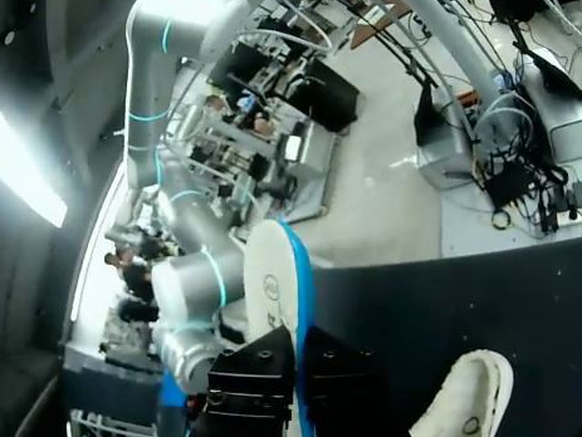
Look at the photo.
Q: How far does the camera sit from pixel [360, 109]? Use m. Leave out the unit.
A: 2.11
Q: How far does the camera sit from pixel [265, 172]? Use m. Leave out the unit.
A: 2.52
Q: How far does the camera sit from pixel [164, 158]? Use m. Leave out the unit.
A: 0.55
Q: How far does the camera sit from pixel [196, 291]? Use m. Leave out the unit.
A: 0.36
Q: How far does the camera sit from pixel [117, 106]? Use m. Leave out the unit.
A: 4.07
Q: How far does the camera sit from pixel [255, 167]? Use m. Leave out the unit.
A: 2.50
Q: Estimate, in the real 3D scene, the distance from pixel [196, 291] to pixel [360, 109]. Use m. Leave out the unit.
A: 2.16
